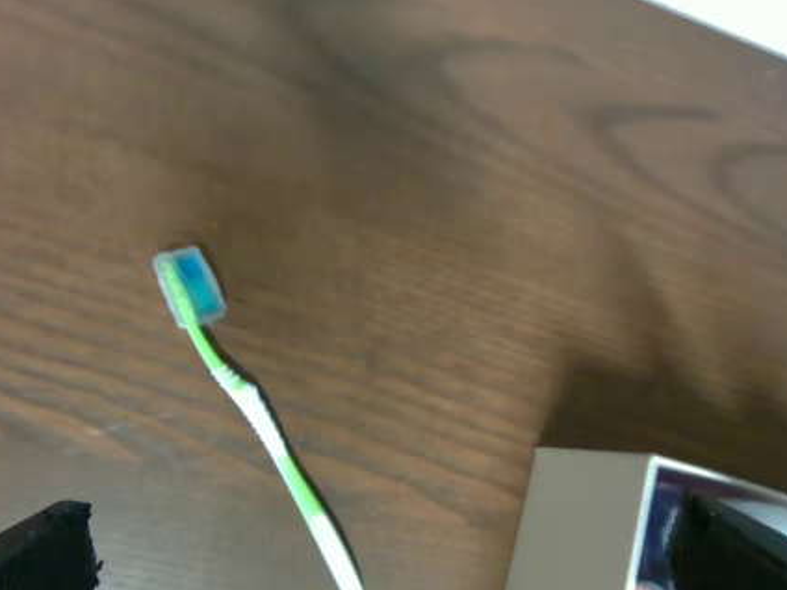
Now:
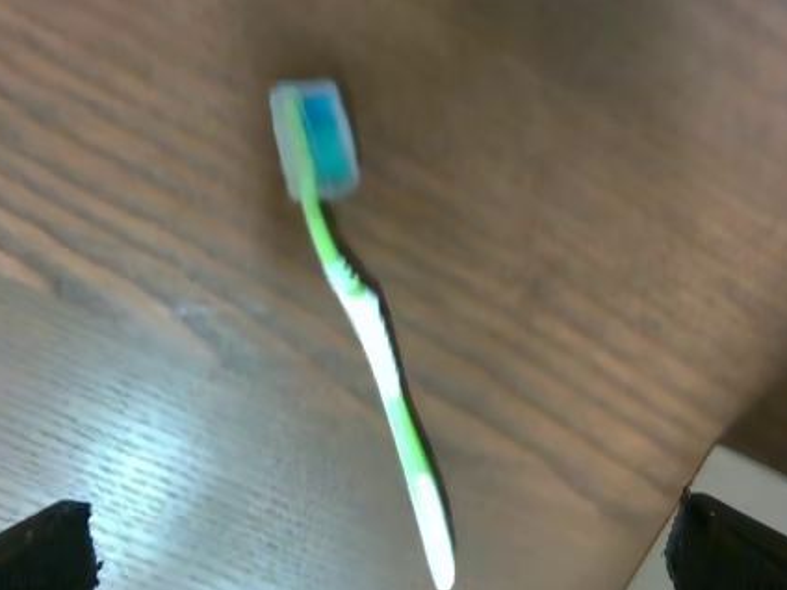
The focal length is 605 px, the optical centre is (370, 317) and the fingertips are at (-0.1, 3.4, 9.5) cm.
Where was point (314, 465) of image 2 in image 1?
[233, 531]
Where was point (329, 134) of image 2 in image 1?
[200, 281]
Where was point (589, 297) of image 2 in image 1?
[412, 358]
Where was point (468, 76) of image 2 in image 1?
[291, 227]
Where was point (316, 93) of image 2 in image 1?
[185, 256]
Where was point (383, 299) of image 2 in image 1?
[260, 388]
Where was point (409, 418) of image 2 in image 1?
[299, 474]
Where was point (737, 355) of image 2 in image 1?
[530, 377]
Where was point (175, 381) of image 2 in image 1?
[109, 486]
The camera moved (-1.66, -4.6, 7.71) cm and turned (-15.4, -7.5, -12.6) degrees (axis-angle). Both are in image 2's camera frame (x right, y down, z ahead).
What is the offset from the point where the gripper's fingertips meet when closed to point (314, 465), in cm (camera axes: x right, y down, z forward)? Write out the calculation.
Same point in image 1: (233, 531)
Lens distortion: small
Corrected for the turn = (233, 531) rotated by (15.4, 7.5, 12.6) degrees = (296, 335)
Disparity in y = 335 - 465 = -130 px
Pixels from centre = 335 - 317 = 18 px
Depth = (focal length * move down - pixels from centre * move ahead) / disparity = (605 * (-4.6) - 18 * 7.71) / (-130) = (-2783 - 138.78) / (-130) = -2921.78 / (-130) = 22.5 cm
Right of the camera = (x - centre x) * depth / focal length = (314 - 370) * 22.5 / 605 = -2.1 cm
Down from the camera = (y - centre y) * depth / focal length = (465 - 317) * 22.5 / 605 = 5.5 cm
Offset = (right, down, depth) - fingertips = (-2.1, 5.5, 22.5) - (-0.1, 3.4, 9.5) = (-2.0, 2.1, 13.0) cm
Would closing now pinch that exact spot? no
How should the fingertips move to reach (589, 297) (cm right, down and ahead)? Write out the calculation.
Same point in image 1: (412, 358)
Lens distortion: small
Corrected for the turn = (412, 358) rotated by (15.4, 7.5, 12.6) degrees = (502, 212)
Disparity in x = 502 - 589 = -87 px
Pixels from centre = 502 - 370 = 132 px
Depth = (focal length * move right - pixels from centre * move ahead) / disparity = (605 * (-1.66) - 132 * 7.71) / (-87) = (-1004.3 - 1017.72) / (-87) = -2022.02 / (-87) = 23.2 cm
Right of the camera = (x - centre x) * depth / focal length = (589 - 370) * 23.2 / 605 = 8.4 cm
Down from the camera = (y - centre y) * depth / focal length = (297 - 317) * 23.2 / 605 = -0.8 cm
Offset = (right, down, depth) - fingertips = (8.4, -0.8, 23.2) - (-0.1, 3.4, 9.5) = (8.5, -4.2, 13.7) cm
Would closing now pinch that exact spot? no
